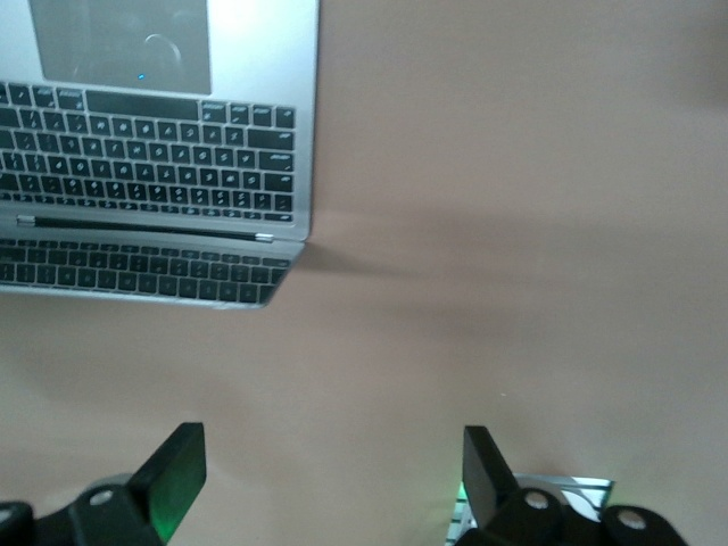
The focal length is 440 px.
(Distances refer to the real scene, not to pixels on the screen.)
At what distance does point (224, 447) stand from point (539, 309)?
1.302ft

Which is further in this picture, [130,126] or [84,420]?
[84,420]

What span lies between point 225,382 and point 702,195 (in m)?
0.521

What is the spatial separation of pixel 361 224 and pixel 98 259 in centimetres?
24.9

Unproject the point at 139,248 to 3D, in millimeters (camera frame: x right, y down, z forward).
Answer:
(-215, -25, 414)

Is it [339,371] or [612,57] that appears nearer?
[612,57]

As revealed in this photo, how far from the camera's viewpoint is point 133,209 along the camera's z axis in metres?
0.404

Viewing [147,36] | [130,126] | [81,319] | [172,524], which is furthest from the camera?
[81,319]

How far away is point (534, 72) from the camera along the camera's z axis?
37.2cm

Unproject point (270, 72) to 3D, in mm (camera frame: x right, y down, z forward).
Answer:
(-79, -166, 359)

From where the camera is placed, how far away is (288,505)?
56.7 centimetres

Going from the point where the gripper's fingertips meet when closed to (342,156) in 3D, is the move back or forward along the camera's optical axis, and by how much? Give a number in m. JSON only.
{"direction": "forward", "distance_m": 0.232}

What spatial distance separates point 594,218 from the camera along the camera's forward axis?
1.388 ft

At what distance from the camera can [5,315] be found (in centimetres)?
45.2

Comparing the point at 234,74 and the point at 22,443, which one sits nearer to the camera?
the point at 234,74

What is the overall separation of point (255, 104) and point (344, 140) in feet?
0.264

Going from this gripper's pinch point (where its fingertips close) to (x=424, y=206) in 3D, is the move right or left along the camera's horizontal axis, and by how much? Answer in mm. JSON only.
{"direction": "right", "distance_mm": 66}

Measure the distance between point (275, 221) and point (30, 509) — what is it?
0.322 meters

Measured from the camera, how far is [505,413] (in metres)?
0.514

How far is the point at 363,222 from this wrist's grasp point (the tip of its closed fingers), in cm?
27.9

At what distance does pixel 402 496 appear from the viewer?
56.3cm

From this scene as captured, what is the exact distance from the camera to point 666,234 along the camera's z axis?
431 mm

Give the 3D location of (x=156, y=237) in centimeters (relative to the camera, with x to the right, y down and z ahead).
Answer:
(-20.0, -3.6, 41.6)

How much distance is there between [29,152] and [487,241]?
0.424 metres

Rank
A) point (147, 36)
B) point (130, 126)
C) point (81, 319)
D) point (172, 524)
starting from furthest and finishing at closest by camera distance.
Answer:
point (81, 319) > point (130, 126) > point (147, 36) > point (172, 524)

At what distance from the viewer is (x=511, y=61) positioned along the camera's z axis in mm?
368

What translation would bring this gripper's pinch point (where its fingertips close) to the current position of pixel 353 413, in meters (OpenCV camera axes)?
(-0.005, 0.101, 0.345)
